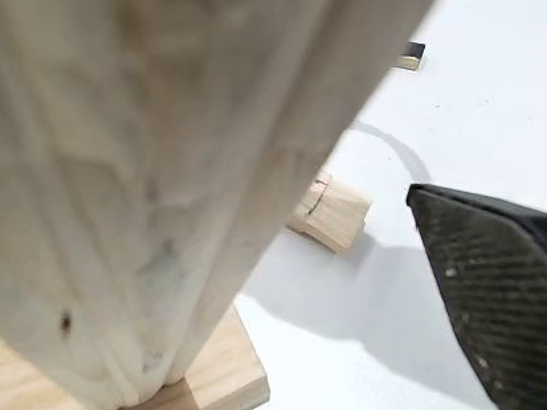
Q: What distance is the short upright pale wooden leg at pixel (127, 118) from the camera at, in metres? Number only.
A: 0.04
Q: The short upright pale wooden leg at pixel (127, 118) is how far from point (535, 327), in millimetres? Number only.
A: 67
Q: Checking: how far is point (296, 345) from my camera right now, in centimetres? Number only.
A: 21
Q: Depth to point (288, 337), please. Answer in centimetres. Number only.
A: 21
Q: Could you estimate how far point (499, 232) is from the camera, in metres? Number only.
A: 0.07
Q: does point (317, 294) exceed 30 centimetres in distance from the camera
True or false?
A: False.
